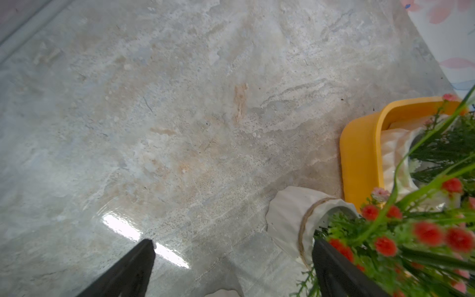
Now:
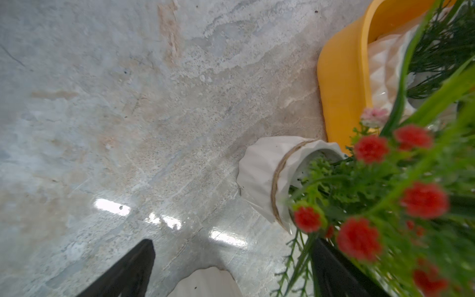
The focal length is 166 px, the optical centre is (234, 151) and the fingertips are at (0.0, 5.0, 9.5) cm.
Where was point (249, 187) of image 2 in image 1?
[279, 225]
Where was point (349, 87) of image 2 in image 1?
[365, 162]
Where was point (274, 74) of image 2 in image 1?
[305, 139]
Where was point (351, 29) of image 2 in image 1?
[369, 118]
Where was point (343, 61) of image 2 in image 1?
[361, 142]
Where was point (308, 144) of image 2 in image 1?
[331, 200]
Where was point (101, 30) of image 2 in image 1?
[199, 96]
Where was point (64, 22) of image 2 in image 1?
[180, 90]
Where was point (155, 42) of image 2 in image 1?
[229, 107]
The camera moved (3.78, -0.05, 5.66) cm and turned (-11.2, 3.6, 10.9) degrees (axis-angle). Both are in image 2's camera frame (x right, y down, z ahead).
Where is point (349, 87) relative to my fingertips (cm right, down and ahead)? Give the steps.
In image 1: (365, 162)
Lens distortion: small, but non-square pixels can throw off triangulation
Depth ≈ 17.6 cm
Right of the camera ≈ 12.3 cm
Down from the camera ≈ -6.3 cm
Offset = (right, down, depth) − fingertips = (12.3, -6.3, 17.6) − (0.0, 5.0, 9.5) = (12.3, -11.3, 8.1) cm
Is that point where the fingertips would close? no
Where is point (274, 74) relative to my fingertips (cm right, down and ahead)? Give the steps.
In image 1: (305, 139)
Lens distortion: small, but non-square pixels can throw off triangulation
Depth ≈ 20.3 cm
Right of the camera ≈ 4.9 cm
Down from the camera ≈ -8.8 cm
Offset = (right, down, depth) − fingertips = (4.9, -8.8, 20.3) − (0.0, 5.0, 9.5) = (4.9, -13.8, 10.8) cm
Is that point where the fingertips would close? no
